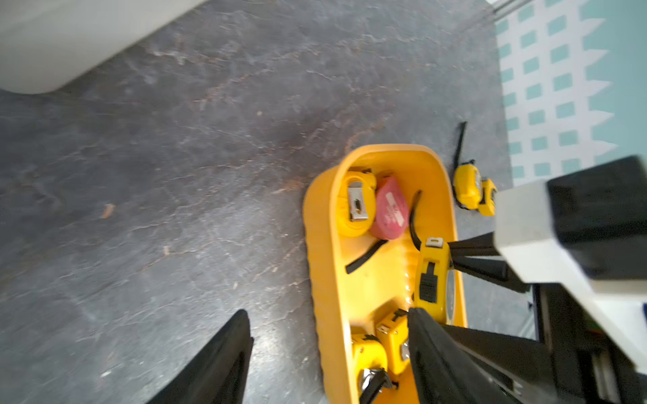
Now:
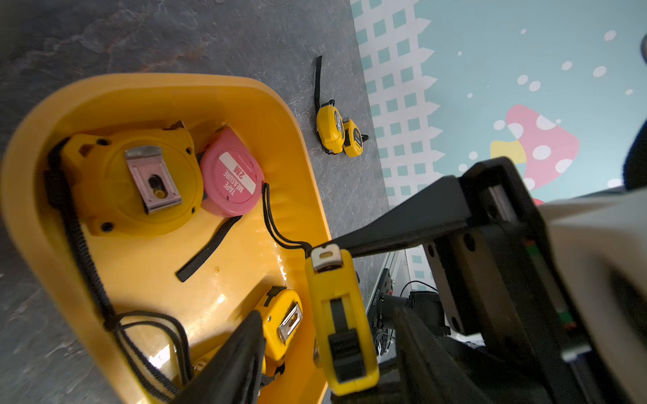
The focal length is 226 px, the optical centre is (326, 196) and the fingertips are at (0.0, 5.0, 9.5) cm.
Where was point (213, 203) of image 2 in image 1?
[376, 226]
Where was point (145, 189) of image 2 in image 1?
[353, 206]
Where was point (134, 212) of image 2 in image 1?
[345, 218]
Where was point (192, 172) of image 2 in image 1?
[372, 202]
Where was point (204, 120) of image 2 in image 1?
[383, 169]
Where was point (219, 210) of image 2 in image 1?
[378, 232]
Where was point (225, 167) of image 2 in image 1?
[388, 202]
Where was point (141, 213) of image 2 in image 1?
[347, 220]
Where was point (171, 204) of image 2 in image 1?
[362, 218]
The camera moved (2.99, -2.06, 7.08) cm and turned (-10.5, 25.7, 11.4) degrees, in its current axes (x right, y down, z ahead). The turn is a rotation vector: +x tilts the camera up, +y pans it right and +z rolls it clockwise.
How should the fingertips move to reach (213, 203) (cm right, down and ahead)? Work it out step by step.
Same point in image 1: (376, 226)
Lens distortion: small
Corrected for the turn = (376, 226) rotated by (10.5, -25.7, -11.4) degrees = (274, 184)
Parallax in x = 274 − 213 = 61 px
Pixels from centre = 274 − 326 = -52 px
Depth = (focal length × move right − pixels from centre × move ahead) / parallax = (226 × 2.99 − (-52) × 7.08) / 61 = (675.74 − (-368.16)) / 61 = 1043.9 / 61 = 17.1 cm
Right of the camera = (x − centre x) × depth / focal length = (213 − 326) × 17.1 / 226 = -8.6 cm
Down from the camera = (y − centre y) × depth / focal length = (203 − 196) × 17.1 / 226 = 0.5 cm
Offset = (right, down, depth) − fingertips = (-8.6, 0.5, 17.1) − (0.0, 5.0, 9.5) = (-8.6, -4.5, 7.6) cm
Between the fingers? no
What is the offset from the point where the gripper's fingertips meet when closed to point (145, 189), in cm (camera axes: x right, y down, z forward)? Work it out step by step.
Same point in image 1: (353, 206)
Lens distortion: small
Corrected for the turn = (353, 206) rotated by (10.5, -25.7, -11.4) degrees = (246, 168)
Parallax in x = 246 − 145 = 101 px
Pixels from centre = 246 − 326 = -80 px
Depth = (focal length × move right − pixels from centre × move ahead) / parallax = (226 × 2.99 − (-80) × 7.08) / 101 = (675.74 − (-566.4)) / 101 = 1242.14 / 101 = 12.3 cm
Right of the camera = (x − centre x) × depth / focal length = (145 − 326) × 12.3 / 226 = -9.9 cm
Down from the camera = (y − centre y) × depth / focal length = (189 − 196) × 12.3 / 226 = -0.4 cm
Offset = (right, down, depth) − fingertips = (-9.9, -0.4, 12.3) − (0.0, 5.0, 9.5) = (-9.9, -5.4, 2.8) cm
Between the fingers? no
